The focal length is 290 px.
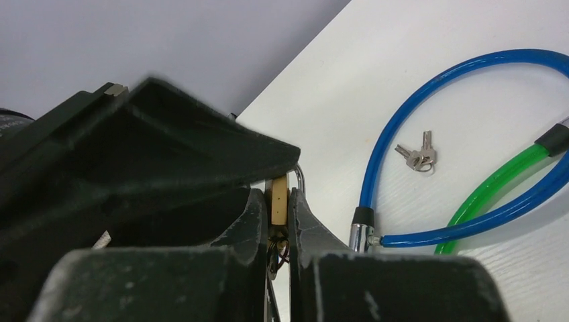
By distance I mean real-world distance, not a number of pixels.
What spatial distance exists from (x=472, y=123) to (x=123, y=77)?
573mm

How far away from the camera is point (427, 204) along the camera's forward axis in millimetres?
283

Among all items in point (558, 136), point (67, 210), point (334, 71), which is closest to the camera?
point (67, 210)

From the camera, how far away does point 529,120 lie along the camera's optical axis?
25.3 centimetres

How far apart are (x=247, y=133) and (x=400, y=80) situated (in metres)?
0.295

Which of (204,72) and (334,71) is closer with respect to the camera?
(334,71)

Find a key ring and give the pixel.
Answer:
[276, 253]

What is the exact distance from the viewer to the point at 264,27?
0.552 m

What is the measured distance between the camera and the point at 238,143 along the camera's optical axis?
0.140 meters

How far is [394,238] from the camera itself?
0.272 metres

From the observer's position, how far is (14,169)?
9.7 cm

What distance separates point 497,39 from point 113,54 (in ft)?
1.892

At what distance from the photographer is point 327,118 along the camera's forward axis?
0.434 meters

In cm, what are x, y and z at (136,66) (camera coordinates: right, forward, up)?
(-27.6, 54.3, 17.9)

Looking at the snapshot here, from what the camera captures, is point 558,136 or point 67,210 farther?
point 558,136

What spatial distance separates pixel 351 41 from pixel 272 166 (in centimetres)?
40.6

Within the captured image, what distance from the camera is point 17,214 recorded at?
0.295 feet

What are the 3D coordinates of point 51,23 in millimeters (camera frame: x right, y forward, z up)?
(-373, 463, 224)
